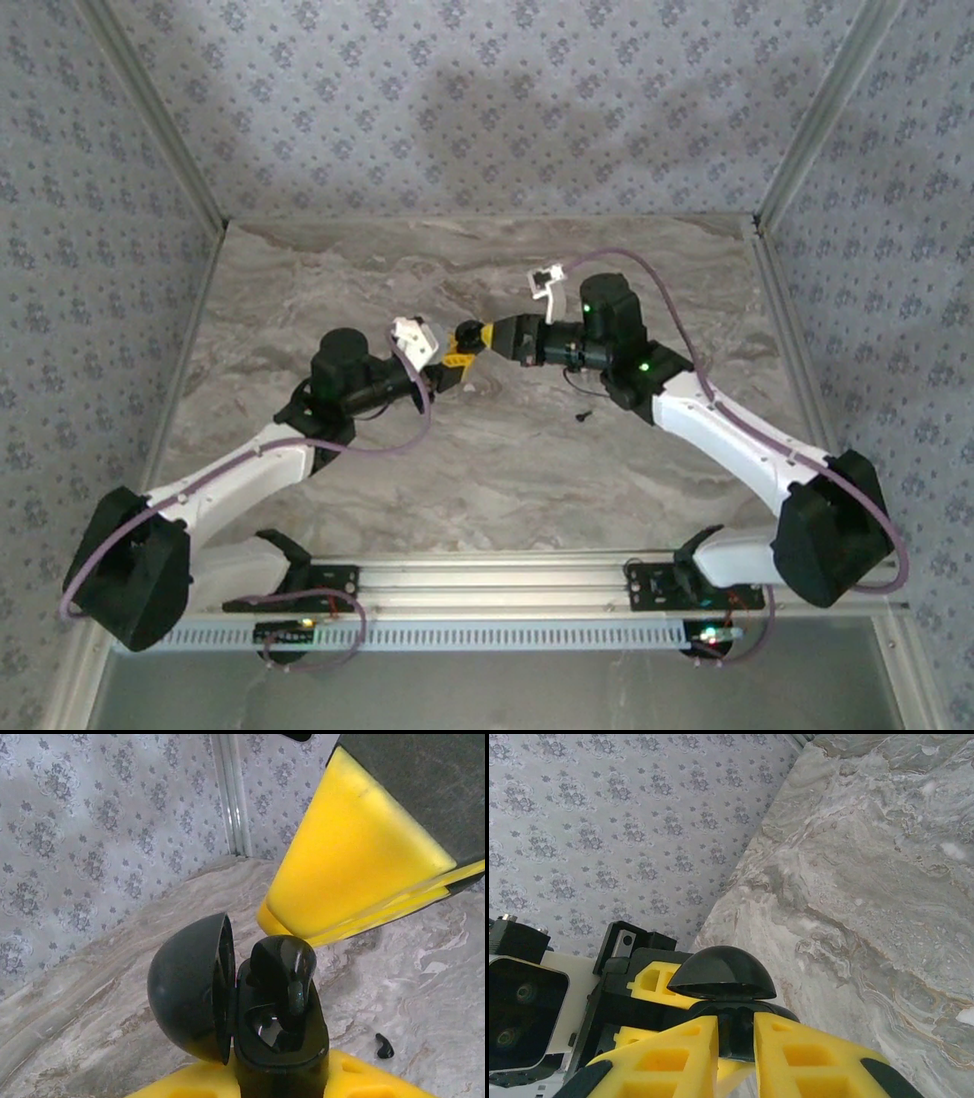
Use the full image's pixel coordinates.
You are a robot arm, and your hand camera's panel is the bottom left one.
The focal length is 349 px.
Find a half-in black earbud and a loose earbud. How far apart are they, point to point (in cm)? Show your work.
Half-in black earbud: at (285, 965), depth: about 7.6 cm
Loose earbud: at (383, 1045), depth: about 35.1 cm
Gap in the image plane: about 14.6 cm
Depth gap = 35.1 - 7.6 = 27.5 cm
Distance = sqrt(gap in the image plane^2 + depth gap^2) = sqrt(14.6^2 + 27.5^2) = 31.1 cm
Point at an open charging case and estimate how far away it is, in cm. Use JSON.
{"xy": [276, 1062], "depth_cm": 6.6}
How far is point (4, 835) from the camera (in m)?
0.451
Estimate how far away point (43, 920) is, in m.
0.516
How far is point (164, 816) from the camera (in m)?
0.671
